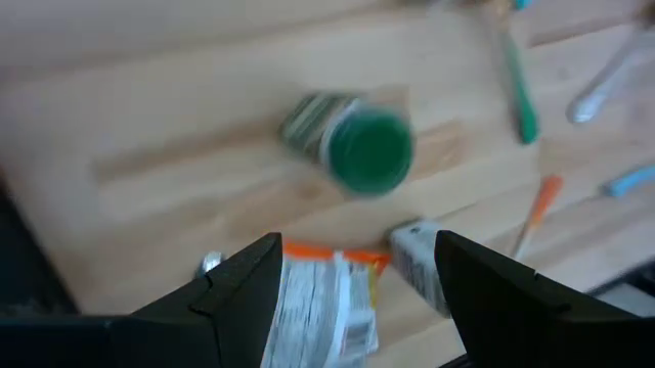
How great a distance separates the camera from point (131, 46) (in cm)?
20.1

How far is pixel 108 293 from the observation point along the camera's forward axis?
0.24m

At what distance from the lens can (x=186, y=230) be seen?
24.4cm

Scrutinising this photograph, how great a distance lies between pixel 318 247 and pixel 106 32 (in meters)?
0.21

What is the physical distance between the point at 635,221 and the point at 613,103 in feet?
0.63

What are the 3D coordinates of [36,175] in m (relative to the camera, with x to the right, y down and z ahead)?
(-0.182, -0.007, 0.203)

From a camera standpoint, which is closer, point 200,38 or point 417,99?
point 200,38

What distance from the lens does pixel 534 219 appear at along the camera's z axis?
14.81 inches

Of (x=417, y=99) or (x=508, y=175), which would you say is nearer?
(x=417, y=99)

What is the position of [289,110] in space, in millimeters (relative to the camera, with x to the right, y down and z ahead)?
(-31, -56, 245)

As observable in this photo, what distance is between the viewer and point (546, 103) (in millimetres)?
332

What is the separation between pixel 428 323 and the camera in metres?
0.36

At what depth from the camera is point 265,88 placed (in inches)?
9.25

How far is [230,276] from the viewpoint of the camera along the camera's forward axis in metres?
0.07

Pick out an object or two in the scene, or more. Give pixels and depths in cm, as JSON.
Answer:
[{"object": "green-lidded jar", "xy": [358, 148], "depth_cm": 15.6}, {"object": "orange-and-white packet", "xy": [319, 297], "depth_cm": 24.9}]

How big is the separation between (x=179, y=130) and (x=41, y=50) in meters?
0.08

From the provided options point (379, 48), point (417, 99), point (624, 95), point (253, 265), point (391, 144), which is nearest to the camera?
point (253, 265)

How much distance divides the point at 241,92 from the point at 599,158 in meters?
0.41
